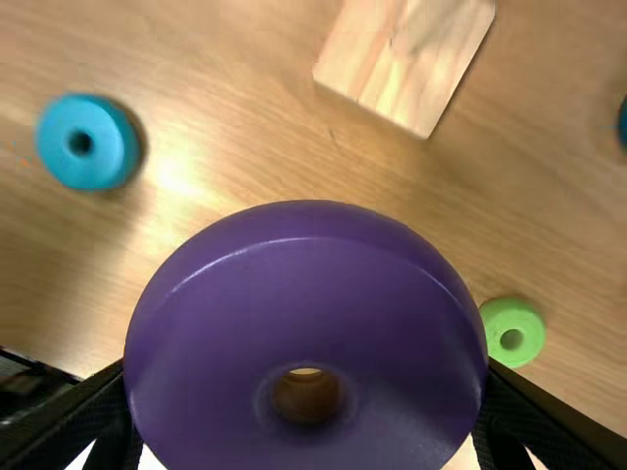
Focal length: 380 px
[request] Work out how far the spot at pixel (42, 258) is from the camera's viewpoint. Answer in millimetres. Number only.
[reply] 279
[request] Work out how far the spot at pixel (378, 19) is from the camera's viewpoint. Answer in millimetres. Number only.
[reply] 223
[request] Work out how far the spot at pixel (439, 452) is from the camera's viewpoint. Answer in millimetres. Number only.
[reply] 83
